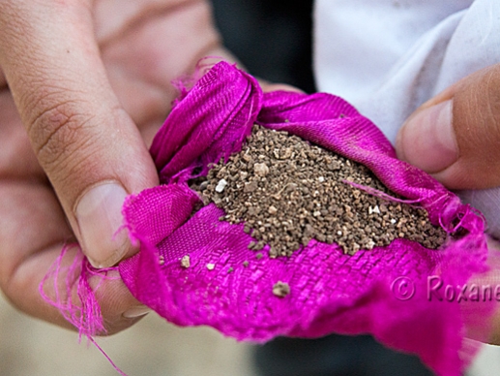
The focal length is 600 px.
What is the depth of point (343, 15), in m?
0.177
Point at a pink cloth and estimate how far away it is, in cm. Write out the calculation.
Location: (309, 268)
Edges: (161, 178), (486, 315)
Span in pixels = √((486 - 161)² + (315 - 178)²) = 353 px
Real span ≈ 7.2 cm
Depth = focal length × real span / span in pixels = 600 × 7.2 / 353 = 12.2 cm
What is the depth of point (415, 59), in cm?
16.1
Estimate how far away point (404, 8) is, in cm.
17.2
